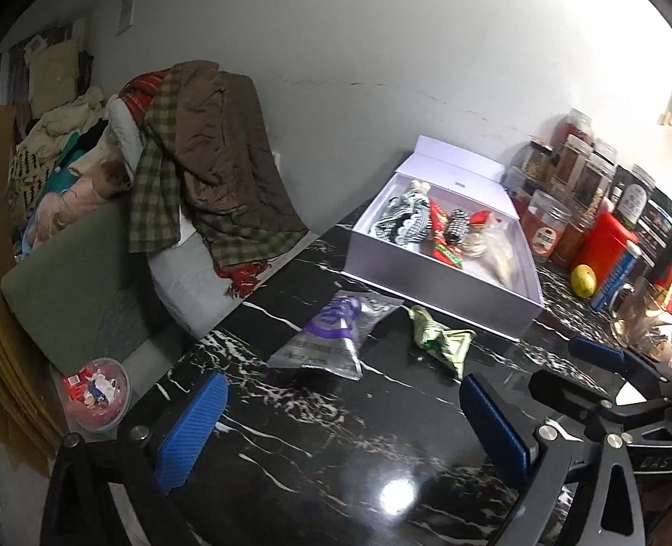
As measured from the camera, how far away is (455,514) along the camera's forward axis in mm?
133

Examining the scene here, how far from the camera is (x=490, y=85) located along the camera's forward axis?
0.468 meters

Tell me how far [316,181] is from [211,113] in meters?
0.397

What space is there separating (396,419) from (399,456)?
0.103ft

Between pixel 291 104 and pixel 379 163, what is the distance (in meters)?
0.334

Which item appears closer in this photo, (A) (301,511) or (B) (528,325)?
(A) (301,511)

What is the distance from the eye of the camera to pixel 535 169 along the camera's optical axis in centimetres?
47.8

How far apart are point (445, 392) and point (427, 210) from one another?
241 mm

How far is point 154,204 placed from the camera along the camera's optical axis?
52.6 centimetres

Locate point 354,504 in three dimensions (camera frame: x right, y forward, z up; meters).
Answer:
(0.012, 0.140, -0.153)

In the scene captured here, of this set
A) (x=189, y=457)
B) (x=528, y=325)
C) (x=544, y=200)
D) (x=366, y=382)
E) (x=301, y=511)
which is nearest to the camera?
(x=189, y=457)

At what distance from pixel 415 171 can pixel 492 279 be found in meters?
0.228

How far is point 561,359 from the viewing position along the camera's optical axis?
0.253 m

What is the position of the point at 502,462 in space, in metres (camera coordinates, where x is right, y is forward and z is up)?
(0.052, 0.060, -0.057)

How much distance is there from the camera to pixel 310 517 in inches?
5.11

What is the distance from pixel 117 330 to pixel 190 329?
0.431 m

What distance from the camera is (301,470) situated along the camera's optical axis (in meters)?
0.156

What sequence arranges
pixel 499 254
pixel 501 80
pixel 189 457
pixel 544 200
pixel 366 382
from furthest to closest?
1. pixel 501 80
2. pixel 544 200
3. pixel 499 254
4. pixel 366 382
5. pixel 189 457

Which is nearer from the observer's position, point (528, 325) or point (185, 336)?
point (528, 325)

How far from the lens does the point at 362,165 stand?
754 mm

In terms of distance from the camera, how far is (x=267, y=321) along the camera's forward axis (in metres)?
0.251

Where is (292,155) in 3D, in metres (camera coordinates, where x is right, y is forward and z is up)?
(-0.142, 0.848, 0.380)
